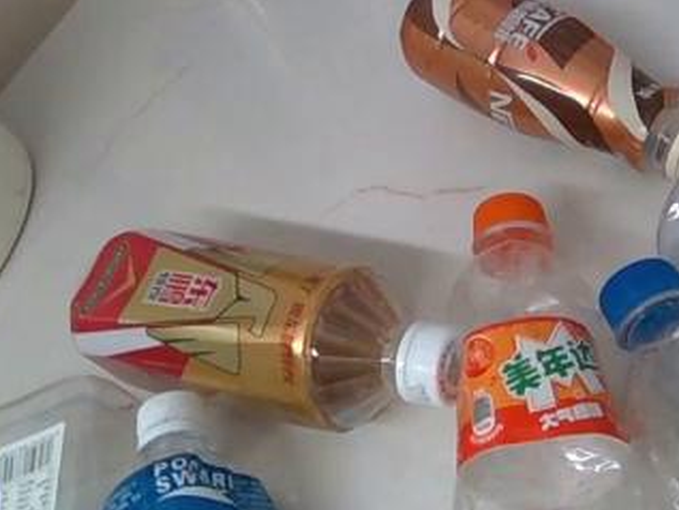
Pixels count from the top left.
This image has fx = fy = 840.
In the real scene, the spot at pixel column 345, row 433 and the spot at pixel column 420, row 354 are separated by 72 mm, point to point.
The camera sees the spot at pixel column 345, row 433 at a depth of 360 mm.
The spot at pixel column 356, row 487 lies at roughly 344 mm from the camera.
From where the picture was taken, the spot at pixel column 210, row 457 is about 336 mm away.
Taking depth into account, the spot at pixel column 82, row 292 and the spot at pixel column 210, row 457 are 107 mm apart.
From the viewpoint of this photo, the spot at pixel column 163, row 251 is 378 mm away.
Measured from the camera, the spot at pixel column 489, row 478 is 258 mm away.
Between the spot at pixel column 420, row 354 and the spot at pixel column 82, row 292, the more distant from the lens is the spot at pixel column 82, row 292.
